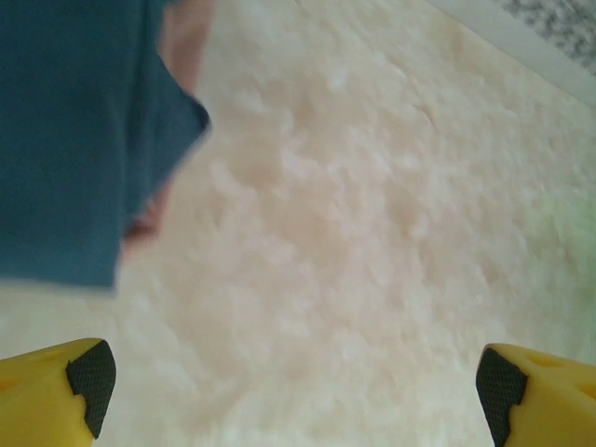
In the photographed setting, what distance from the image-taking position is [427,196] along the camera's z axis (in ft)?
1.037

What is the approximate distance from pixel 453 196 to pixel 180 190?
24.6 cm

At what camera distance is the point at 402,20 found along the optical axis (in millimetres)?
324

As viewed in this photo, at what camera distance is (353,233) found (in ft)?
0.886

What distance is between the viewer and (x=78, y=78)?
14.1 cm

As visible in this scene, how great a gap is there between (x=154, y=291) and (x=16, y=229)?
7.9 cm

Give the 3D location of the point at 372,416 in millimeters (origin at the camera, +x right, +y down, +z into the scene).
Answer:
(58, 137, 262)

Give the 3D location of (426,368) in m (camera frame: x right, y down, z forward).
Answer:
(0.109, 0.114, 0.294)

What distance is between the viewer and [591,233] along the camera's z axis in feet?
1.538

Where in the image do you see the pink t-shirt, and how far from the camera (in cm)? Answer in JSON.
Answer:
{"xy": [183, 47], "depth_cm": 19.4}

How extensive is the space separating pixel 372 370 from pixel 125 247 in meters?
0.190

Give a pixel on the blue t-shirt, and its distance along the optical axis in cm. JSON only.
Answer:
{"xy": [65, 140], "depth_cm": 13.7}

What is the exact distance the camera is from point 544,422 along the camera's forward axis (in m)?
0.071

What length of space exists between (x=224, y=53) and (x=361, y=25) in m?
0.130

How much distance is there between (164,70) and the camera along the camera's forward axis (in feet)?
0.566

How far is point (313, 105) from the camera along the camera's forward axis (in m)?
0.264

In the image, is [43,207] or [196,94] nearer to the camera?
[43,207]

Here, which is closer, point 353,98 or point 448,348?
point 353,98

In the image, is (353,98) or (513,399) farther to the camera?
(353,98)
